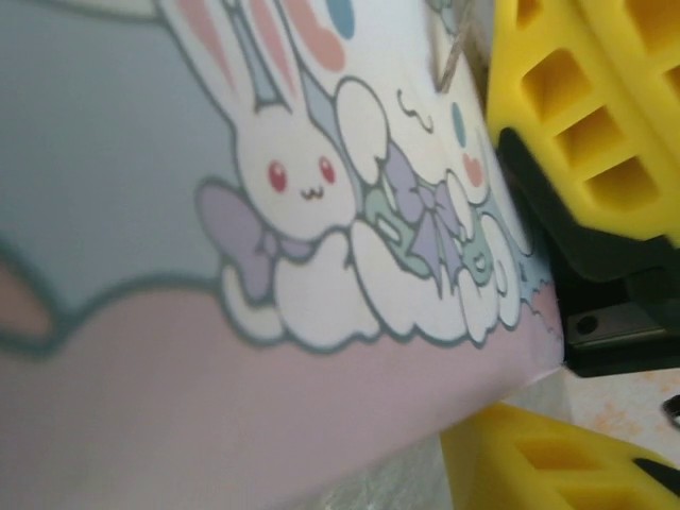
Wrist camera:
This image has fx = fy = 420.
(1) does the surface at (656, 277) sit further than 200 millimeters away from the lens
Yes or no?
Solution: No.
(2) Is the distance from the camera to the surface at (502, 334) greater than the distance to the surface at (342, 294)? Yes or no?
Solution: Yes.
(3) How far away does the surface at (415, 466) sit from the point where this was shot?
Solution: It's about 182 millimeters away.
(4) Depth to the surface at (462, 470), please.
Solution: 67 millimeters.
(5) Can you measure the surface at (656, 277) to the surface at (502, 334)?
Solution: The distance is about 33 millimeters.
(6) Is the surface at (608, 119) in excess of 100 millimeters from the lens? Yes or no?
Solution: No.
